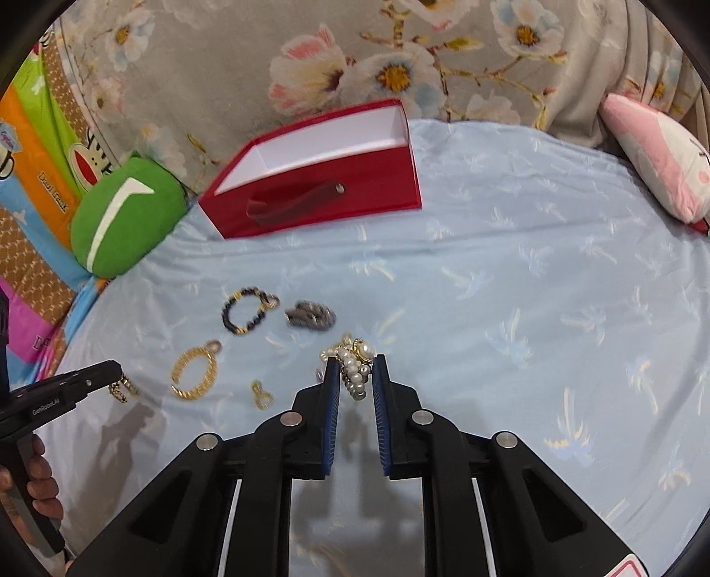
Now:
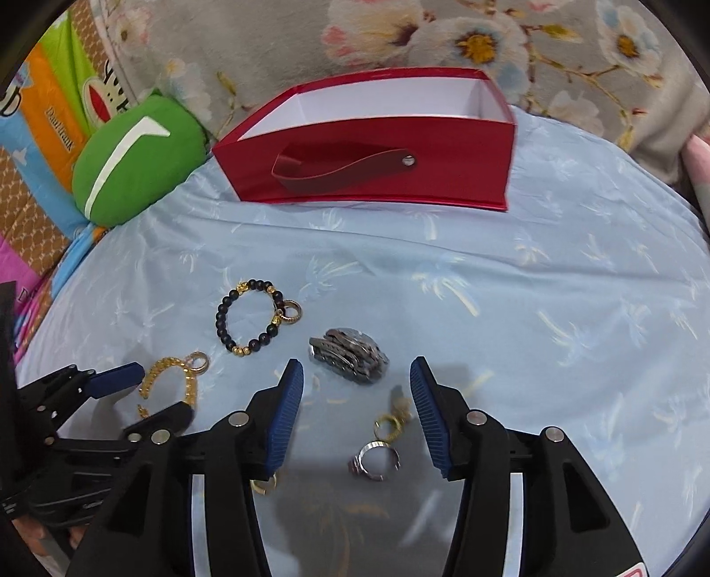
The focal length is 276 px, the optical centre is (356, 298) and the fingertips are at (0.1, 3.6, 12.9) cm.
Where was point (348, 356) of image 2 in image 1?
[310, 316]
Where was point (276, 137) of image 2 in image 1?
[245, 187]
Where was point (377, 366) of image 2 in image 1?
[329, 320]
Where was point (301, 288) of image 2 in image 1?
[277, 286]
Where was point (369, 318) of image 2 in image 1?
[322, 294]
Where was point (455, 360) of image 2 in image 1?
[378, 308]
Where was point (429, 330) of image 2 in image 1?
[361, 295]
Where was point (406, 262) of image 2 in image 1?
[344, 257]
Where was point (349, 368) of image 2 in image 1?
[311, 323]
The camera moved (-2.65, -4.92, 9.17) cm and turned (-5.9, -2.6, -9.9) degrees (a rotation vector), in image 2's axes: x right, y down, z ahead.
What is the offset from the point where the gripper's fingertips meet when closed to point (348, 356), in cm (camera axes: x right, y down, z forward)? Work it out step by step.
Match in image 1: (310, 316)
Lens distortion: small
Without the rotation = (310, 316) rotated by (5.9, 2.6, 9.9) degrees = (323, 281)
Shift in y = 281 − 356 = -75 px
Pixels from centre = 281 − 298 = -17 px
Depth = (focal length × move down − pixels from centre × move ahead) / shift = (276 × (-4.92) − (-17) × 9.17) / (-75) = (-1357.92 − (-155.89)) / (-75) = -1202.03 / (-75) = 16.0 cm
Right of the camera = (x − centre x) × depth / focal length = (348 − 356) × 16.0 / 276 = -0.5 cm
Down from the camera = (y − centre y) × depth / focal length = (356 − 298) × 16.0 / 276 = 3.4 cm
Offset = (right, down, depth) − fingertips = (-0.5, 3.4, 16.0) − (0.1, 3.6, 12.9) = (-0.6, -0.2, 3.1) cm
If I closed now, would that point be between the fingertips? no
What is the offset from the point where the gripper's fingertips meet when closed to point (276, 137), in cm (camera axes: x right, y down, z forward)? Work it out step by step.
Match in image 1: (245, 187)
Lens distortion: too large to triangulate
Depth by eye ≈ 23.8 cm
Right of the camera ≈ -8.1 cm
Down from the camera ≈ -16.3 cm
Offset = (right, down, depth) − fingertips = (-8.1, -16.3, 23.8) − (0.1, 3.6, 12.9) = (-8.2, -19.9, 10.9) cm
If I closed now, would that point be between the fingertips? no
